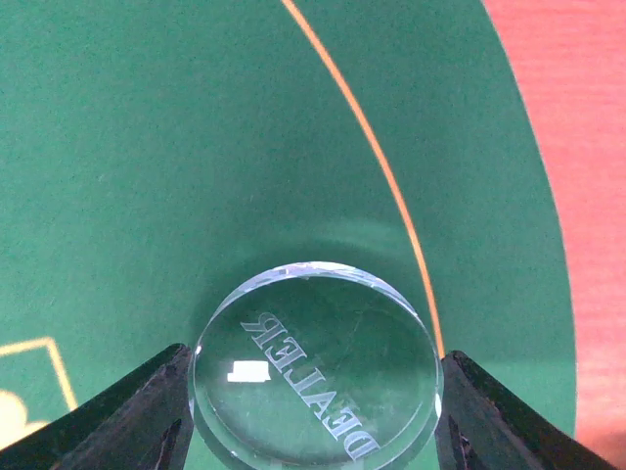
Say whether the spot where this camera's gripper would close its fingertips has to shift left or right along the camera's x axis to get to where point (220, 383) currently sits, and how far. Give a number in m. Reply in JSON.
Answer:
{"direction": "left", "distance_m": 0.023}

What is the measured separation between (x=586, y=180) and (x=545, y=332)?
0.041 m

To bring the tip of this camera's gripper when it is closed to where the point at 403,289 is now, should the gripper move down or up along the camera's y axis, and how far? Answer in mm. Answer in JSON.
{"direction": "up", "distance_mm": 18}

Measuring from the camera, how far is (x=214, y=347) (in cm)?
8.8

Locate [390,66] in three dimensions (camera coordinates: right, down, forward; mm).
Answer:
(18, -39, 88)

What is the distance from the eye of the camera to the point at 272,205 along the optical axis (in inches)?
3.66

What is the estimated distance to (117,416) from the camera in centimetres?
6.2

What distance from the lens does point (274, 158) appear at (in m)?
0.091

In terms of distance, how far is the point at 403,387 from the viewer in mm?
87

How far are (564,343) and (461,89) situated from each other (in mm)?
73

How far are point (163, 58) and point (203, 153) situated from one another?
0.023 metres

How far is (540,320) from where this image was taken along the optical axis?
0.101 meters

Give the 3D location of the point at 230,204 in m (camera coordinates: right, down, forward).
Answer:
(-0.020, -0.007, 0.092)

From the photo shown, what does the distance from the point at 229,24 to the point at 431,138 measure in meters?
0.053

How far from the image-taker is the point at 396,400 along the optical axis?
0.087 m

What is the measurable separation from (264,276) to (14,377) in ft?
0.236

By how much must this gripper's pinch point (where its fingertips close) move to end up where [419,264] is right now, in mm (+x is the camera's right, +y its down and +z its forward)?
(25, -25, 1)

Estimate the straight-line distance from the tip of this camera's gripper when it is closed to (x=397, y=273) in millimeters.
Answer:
30

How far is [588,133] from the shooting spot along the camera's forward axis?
9.5cm

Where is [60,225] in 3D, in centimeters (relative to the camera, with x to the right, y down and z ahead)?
(-6.1, -0.2, 9.2)

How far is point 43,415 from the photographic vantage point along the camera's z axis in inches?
3.97

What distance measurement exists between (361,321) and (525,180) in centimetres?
5.4
